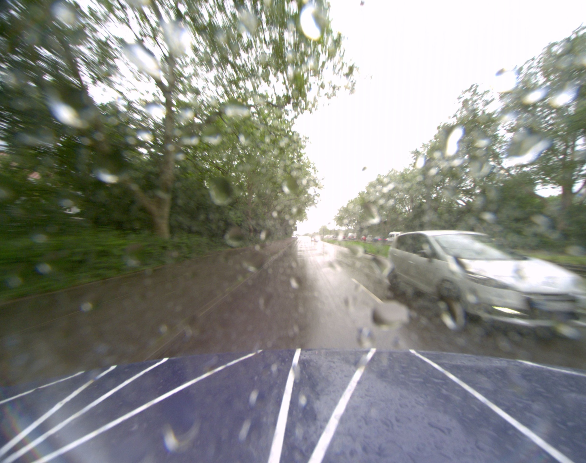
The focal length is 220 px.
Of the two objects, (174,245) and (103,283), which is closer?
(103,283)

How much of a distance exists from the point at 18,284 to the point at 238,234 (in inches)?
736

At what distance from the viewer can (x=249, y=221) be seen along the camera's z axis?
2869 centimetres

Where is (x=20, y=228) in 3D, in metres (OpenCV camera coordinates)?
(-10.50, -0.11, 8.87)

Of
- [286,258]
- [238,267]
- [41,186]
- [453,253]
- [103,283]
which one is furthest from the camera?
[41,186]

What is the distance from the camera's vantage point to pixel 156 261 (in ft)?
33.5

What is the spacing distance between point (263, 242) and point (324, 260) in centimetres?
2201

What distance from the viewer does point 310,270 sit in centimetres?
1019

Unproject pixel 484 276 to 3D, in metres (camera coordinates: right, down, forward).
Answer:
(3.30, 0.77, 3.69)

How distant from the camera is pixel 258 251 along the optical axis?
20.5 metres

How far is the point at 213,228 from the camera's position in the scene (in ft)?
69.1

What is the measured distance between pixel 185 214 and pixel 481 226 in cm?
4009

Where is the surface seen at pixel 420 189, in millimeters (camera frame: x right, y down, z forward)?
(19977, -6554, 34188)

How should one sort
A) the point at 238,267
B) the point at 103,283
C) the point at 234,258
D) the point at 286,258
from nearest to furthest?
the point at 103,283 < the point at 238,267 < the point at 234,258 < the point at 286,258

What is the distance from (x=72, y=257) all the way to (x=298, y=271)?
7.44 m

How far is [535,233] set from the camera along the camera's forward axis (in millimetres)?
25885

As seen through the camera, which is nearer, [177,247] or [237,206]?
[177,247]

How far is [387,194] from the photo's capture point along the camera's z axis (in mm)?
52273

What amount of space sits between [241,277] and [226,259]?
6238 mm

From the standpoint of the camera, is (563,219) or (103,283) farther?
(563,219)

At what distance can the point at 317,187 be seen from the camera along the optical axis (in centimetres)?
3835

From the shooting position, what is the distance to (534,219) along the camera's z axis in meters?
27.2

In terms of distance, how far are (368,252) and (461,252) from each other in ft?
40.5
